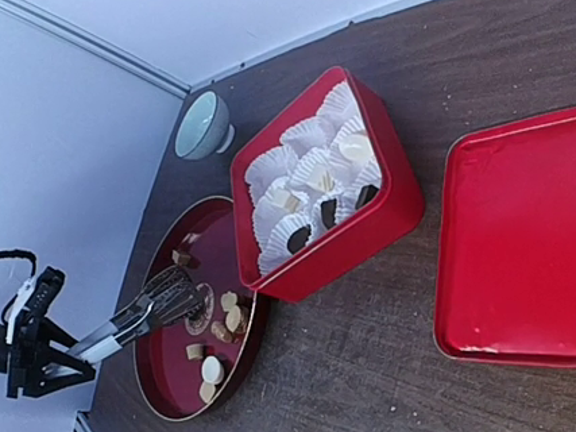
1. Which is nearest the camera out of the spot at pixel (452, 57) and the pale green bowl at (203, 124)? Reply in plain English.
Comparing how far the spot at pixel (452, 57) and the pale green bowl at (203, 124) are from the camera, the nearer is the spot at pixel (452, 57).
2. Verify: the spot at pixel (422, 47) has smaller depth from the camera than the spot at pixel (55, 230). Yes or no?
Yes
3. Taking the spot at pixel (170, 296) as the reference, how far behind it is the spot at pixel (181, 114) in depth? Roughly is fine. Reply in plain English.
From the camera, the spot at pixel (181, 114) is more distant than the spot at pixel (170, 296) by 45cm.
4. I'd like the distance from the camera to the spot at pixel (478, 228). Roughly is fine. Reply in plain English.
The image puts the spot at pixel (478, 228) at a depth of 34cm.
5. What is the depth value of the spot at pixel (510, 181)? Roughly is fine. Reply in plain English.
The spot at pixel (510, 181) is at a depth of 33cm.
6. Calculate the distance from the pale green bowl at (203, 124) to the spot at pixel (55, 230). Roughly is fine. Reply in plain English.
The segment joining the pale green bowl at (203, 124) and the spot at pixel (55, 230) has a length of 37cm.
7. Please give distance of the spot at pixel (181, 114) from the spot at pixel (422, 47). Roughly is fine. Reply in plain English.
Measured point to point, the spot at pixel (181, 114) and the spot at pixel (422, 47) are 61cm apart.
